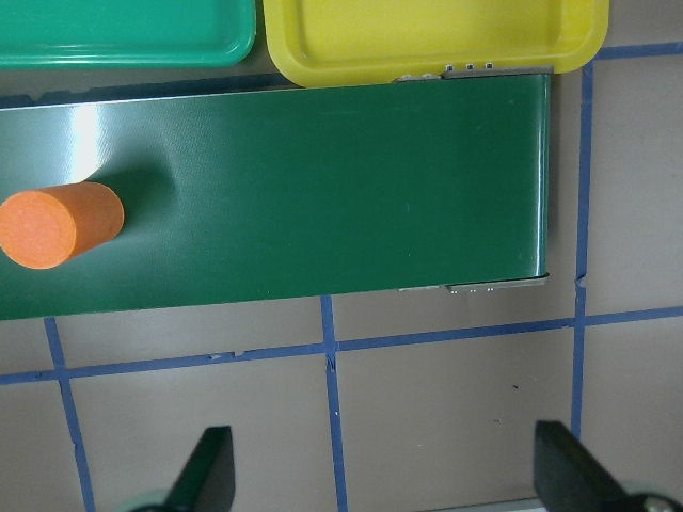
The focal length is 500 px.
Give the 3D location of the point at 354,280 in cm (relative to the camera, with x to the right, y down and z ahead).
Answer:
(0.9, 1.7, 37.1)

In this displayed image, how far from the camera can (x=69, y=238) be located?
281mm

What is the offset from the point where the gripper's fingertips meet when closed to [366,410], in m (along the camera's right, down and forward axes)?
(0.011, 0.090, 0.319)

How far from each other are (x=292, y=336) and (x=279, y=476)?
0.15m

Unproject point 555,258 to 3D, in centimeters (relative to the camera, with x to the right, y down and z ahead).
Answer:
(19.5, 0.1, 45.5)

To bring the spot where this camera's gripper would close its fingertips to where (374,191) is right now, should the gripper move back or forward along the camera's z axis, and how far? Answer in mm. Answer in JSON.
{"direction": "forward", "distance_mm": 199}

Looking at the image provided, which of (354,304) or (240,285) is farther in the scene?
(354,304)

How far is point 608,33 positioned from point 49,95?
461 mm

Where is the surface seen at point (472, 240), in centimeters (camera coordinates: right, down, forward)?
(9.7, -1.3, 37.1)

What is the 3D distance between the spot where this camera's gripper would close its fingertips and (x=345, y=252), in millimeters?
216

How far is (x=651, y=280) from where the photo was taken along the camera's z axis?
467mm

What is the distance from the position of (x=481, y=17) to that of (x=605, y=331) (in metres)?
0.31

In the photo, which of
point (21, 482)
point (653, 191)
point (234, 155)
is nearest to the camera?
point (234, 155)

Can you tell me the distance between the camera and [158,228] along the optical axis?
35.6cm

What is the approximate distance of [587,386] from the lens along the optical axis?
489 mm

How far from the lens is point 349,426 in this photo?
0.48m

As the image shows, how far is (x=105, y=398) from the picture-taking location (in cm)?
45.8

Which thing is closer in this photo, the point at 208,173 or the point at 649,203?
the point at 208,173

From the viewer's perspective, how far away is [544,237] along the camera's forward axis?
1.237 ft

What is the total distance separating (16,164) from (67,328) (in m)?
0.16

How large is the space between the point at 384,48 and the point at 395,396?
0.31m

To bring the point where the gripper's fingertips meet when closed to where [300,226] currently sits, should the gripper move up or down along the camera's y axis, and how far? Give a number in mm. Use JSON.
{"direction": "up", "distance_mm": 81}

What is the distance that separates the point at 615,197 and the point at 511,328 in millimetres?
150

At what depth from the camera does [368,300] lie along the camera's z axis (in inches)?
17.82

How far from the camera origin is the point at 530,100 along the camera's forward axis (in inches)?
13.88

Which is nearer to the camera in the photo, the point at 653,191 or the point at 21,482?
the point at 653,191

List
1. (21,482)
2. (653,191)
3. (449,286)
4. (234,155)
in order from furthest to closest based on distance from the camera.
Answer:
1. (21,482)
2. (653,191)
3. (449,286)
4. (234,155)
